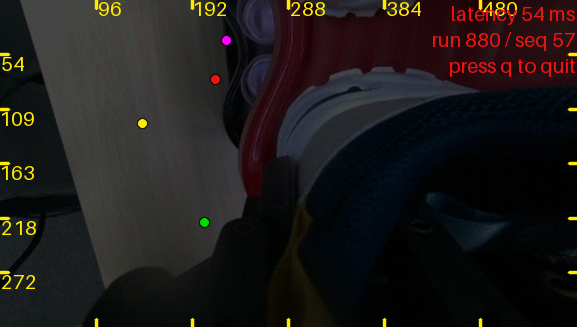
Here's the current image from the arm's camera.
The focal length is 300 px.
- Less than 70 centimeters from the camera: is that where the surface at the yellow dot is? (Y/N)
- Y
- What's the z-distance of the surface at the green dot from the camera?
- about 51 centimeters
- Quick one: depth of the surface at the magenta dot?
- about 44 centimeters
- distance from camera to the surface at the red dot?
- about 45 centimeters
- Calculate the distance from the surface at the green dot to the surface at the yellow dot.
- about 19 centimeters
